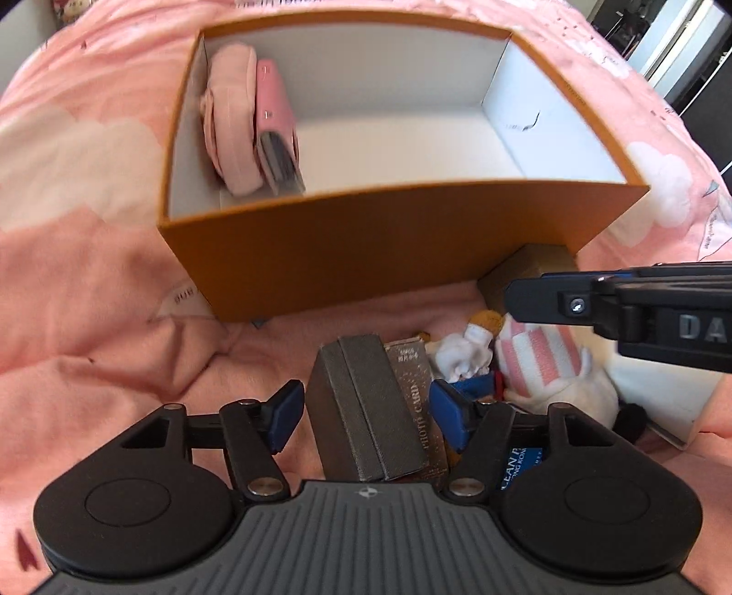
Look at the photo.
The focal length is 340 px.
> Tell me by how much pixel (x=300, y=183) is farther from the camera than the grey case near (x=367, y=407).
A: 59 millimeters
B: 31 millimeters
C: 112 millimeters
D: 16 millimeters
C
> depth of the orange box near (x=390, y=256)
A: 106 millimeters
B: 185 millimeters
B
> Which one is deeper in the image, pixel (x=181, y=398) or pixel (x=384, y=112)?
A: pixel (x=384, y=112)
B: pixel (x=181, y=398)
A
> Next: pixel (x=293, y=81) or pixel (x=239, y=383), which is closer to the camera?
A: pixel (x=239, y=383)
B: pixel (x=293, y=81)
A
> Pixel (x=431, y=352) and pixel (x=438, y=38): how much farther off is the second one?
A: 53 millimeters
B: 30 millimeters
A
